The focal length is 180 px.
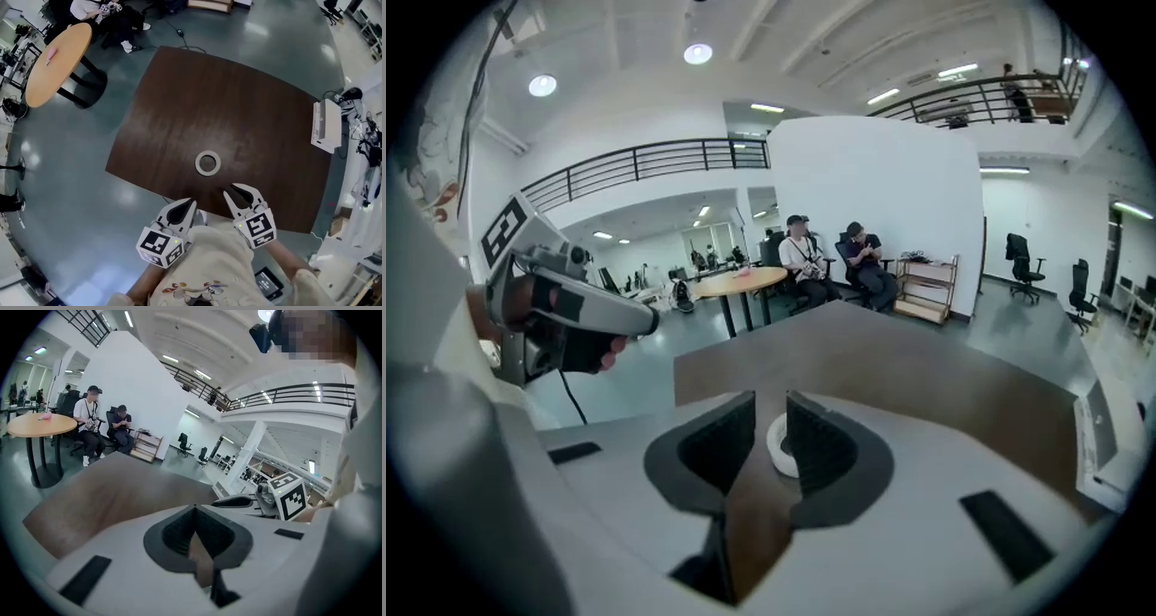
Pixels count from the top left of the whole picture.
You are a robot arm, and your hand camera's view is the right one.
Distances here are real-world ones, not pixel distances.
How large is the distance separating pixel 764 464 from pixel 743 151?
17.761 feet

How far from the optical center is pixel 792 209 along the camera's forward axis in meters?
3.684

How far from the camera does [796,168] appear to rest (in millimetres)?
3166

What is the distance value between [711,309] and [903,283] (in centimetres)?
333.2

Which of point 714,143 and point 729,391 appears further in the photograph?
point 714,143

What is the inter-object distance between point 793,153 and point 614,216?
4266 mm

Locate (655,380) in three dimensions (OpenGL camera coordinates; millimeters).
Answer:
(-1294, -851, -1783)

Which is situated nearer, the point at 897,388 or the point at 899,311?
the point at 897,388

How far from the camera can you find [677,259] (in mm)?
5322

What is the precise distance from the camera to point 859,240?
6.488ft

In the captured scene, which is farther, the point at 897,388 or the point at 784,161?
the point at 784,161

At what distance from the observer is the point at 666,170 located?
3088mm

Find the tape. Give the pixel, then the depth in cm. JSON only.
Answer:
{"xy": [776, 443], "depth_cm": 26.5}

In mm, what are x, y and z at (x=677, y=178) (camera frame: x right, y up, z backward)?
(-1963, 2691, -3167)

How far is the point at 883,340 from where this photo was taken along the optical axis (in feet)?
1.802

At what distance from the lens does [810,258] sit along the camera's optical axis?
2.077 meters

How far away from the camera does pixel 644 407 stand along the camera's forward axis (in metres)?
1.413

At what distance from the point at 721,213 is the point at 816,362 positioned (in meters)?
5.987
